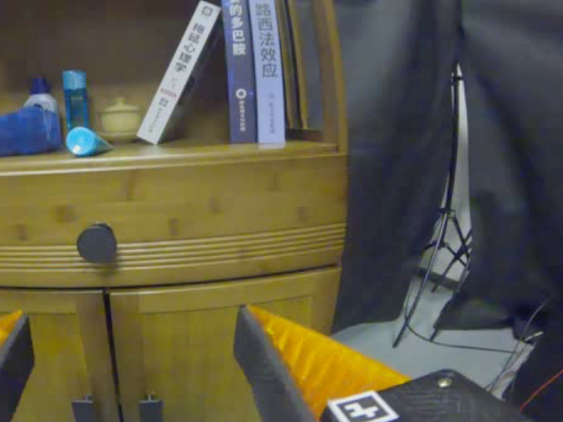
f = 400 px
the pale lidded jar at column 120, row 118 range from camera: 58.6 centimeters
the wooden cabinet at column 111, row 197 depth estimate: 36.6 centimeters
closest to lens, the countertop at column 187, row 154 or the round dark knob at column 96, row 242: the round dark knob
the spot at pixel column 433, row 20 depth beyond the spot at pixel column 115, row 0: 32.6 centimeters
d(the round dark knob at column 96, row 242, the countertop at column 187, row 154): 13.6 centimeters
direct distance the wooden cabinet at column 111, row 197–the pale lidded jar at column 120, row 118: 28.3 centimeters
farther one between the spot at pixel column 365, row 143 and the spot at pixel column 49, row 374: the spot at pixel column 365, row 143
